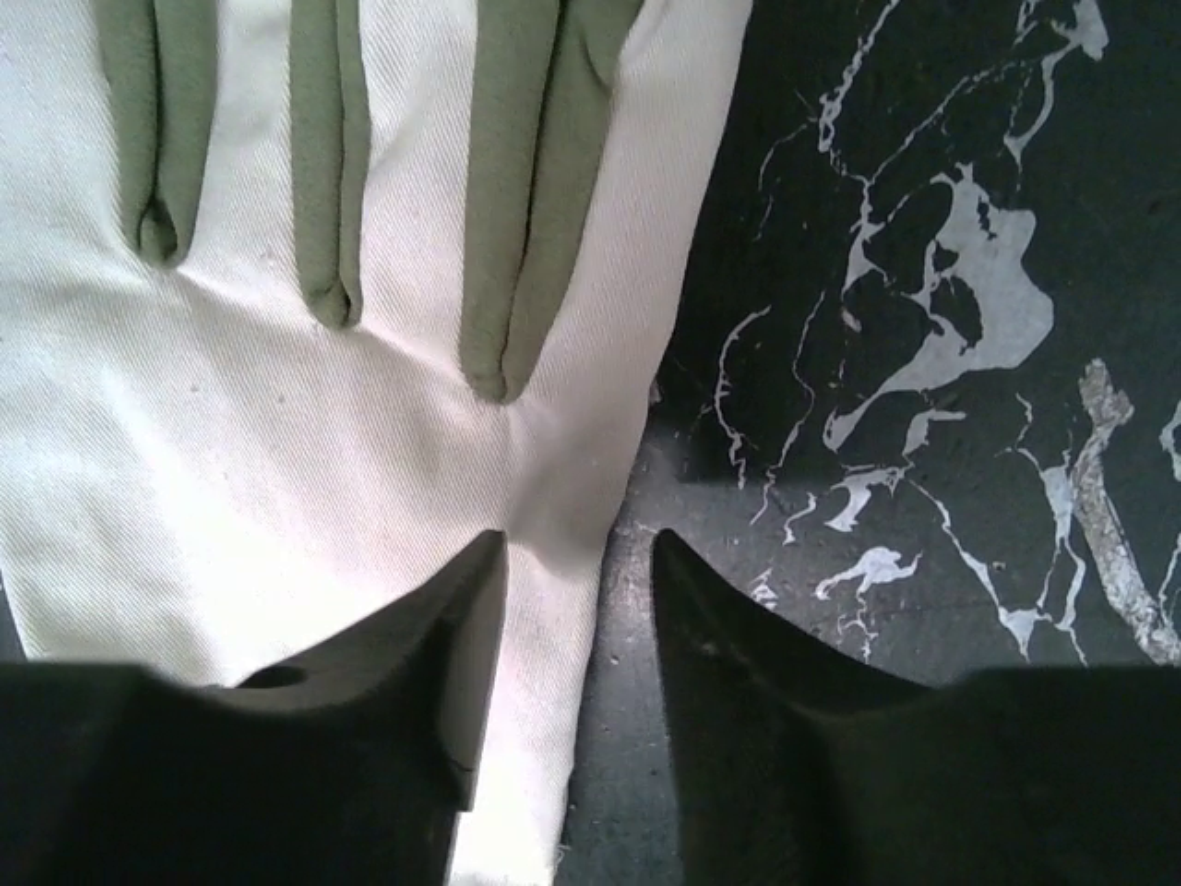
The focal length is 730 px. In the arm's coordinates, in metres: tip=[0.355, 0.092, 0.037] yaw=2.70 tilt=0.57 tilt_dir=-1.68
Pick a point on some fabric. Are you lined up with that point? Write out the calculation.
Fabric: at (235, 475)
Where the gripper would land: (579, 546)
Offset right in the picture ≈ -0.072 m
Offset up in the picture ≈ 0.012 m
Picture right, in the arm's axes = (cos(yaw), sin(yaw)) = (cos(2.70), sin(2.70)) = (-0.904, 0.427)
Picture up, in the arm's axes = (-sin(yaw), cos(yaw)) = (-0.427, -0.904)
Move = offset right × picture right + offset up × picture up = -0.072 × (-0.904, 0.427) + 0.012 × (-0.427, -0.904) = (0.060, -0.042) m
Target = tip + move = (0.355, 0.092) + (0.060, -0.042) = (0.415, 0.050) m
Distance to move = √(0.060² + (-0.042)²) = 0.073 m
Lined up (within 0.02 m)? 0.073 ≥ 0.02, so no
